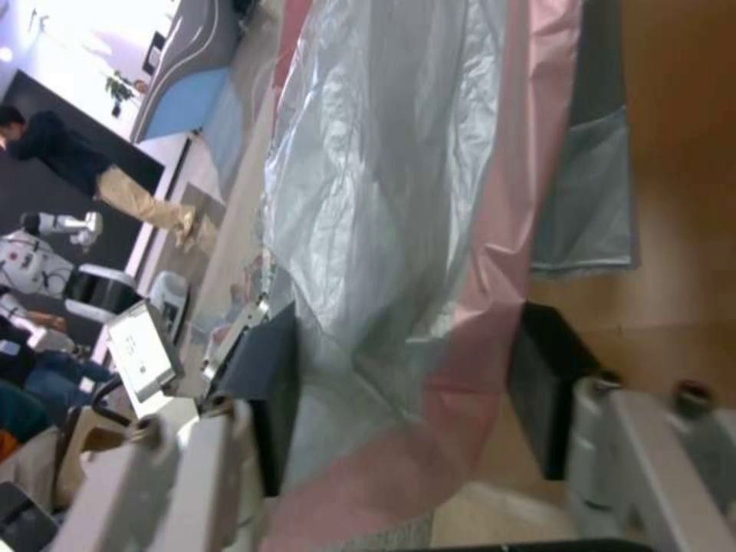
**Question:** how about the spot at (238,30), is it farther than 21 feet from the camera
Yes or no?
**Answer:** No.

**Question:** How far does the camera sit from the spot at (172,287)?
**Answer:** ~8.5 feet.

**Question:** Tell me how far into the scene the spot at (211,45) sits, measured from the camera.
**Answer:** ~15.6 feet.

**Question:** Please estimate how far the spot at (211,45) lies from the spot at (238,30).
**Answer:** ~1.3 feet.

